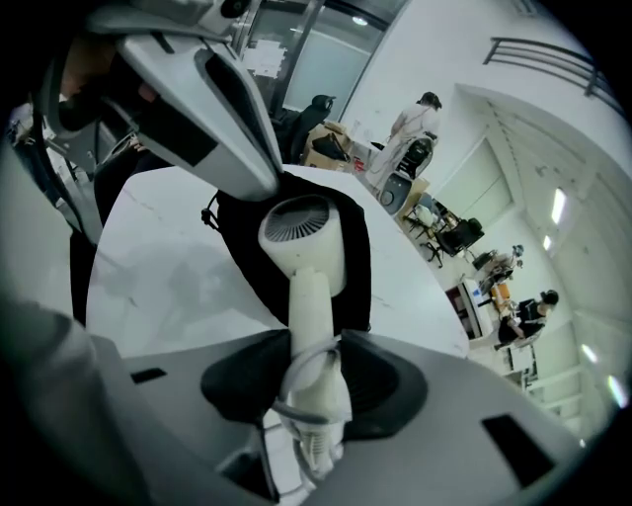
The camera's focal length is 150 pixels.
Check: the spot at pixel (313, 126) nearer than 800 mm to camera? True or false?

False.

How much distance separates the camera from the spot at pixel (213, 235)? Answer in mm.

About 206 mm.

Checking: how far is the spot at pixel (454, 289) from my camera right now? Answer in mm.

About 1216 mm.

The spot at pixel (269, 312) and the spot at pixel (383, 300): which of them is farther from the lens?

The spot at pixel (383, 300).

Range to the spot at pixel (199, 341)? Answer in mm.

About 129 mm.

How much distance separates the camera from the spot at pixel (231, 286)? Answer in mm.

About 178 mm.

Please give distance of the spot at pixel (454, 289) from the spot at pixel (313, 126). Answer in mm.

About 2107 mm.

